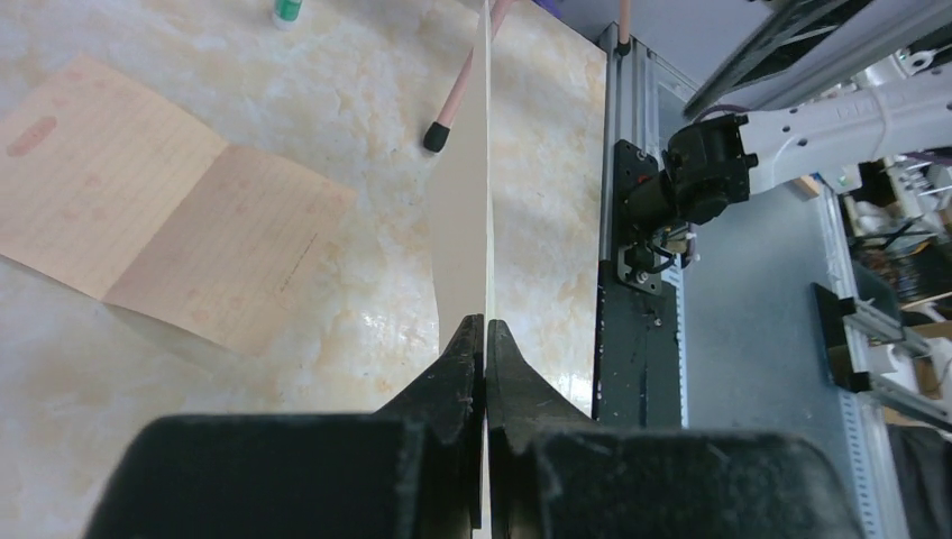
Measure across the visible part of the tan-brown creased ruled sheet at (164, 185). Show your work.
Physical size ≈ 14.1 cm
Edges: (106, 301), (198, 120)
Apparent size = √((198 - 106)² + (301 - 120)²) = 203 px
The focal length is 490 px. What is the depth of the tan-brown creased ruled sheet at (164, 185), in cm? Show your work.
Depth = focal length × physical size / apparent size = 490 × 14.1 / 203 = 34.0 cm
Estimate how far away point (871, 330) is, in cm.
80.0
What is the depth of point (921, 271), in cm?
279.2
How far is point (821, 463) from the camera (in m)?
0.03
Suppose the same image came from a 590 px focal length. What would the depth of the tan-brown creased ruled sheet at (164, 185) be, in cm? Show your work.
Depth = focal length × physical size / apparent size = 590 × 14.1 / 203 = 41.0 cm
